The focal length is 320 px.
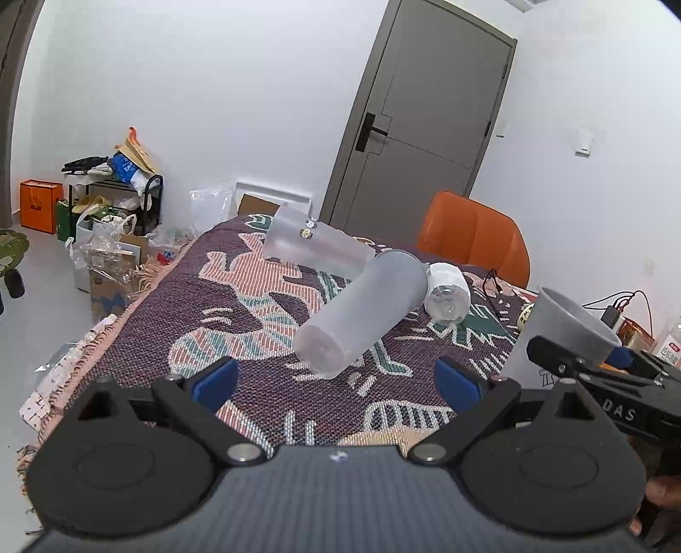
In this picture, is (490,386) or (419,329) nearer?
(490,386)

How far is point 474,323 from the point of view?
18.59 inches

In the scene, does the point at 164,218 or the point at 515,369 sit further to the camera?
the point at 164,218

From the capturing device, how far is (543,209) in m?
1.233

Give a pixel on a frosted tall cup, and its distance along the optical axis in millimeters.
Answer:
[362,311], 307 millimeters

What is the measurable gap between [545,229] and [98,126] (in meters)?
2.575

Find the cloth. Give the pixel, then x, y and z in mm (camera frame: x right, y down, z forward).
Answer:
[238, 306], at (-110, 25, 341)

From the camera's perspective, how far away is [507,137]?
1.526m

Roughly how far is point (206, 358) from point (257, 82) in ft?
5.689

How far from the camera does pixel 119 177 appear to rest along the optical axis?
138.9 centimetres

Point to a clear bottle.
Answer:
[447, 292]

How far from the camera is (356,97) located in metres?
1.567

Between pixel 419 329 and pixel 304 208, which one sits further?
pixel 304 208

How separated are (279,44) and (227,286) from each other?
1.688m

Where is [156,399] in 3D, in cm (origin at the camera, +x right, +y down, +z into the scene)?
(-5.5, 3.5, 8.0)

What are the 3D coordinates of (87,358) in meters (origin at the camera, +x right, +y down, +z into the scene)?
(-0.220, 0.064, 0.208)

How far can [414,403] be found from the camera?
0.283 metres

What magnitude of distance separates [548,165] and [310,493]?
1.659 metres

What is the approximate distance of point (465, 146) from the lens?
1744mm

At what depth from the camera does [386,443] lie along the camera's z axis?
0.754 ft
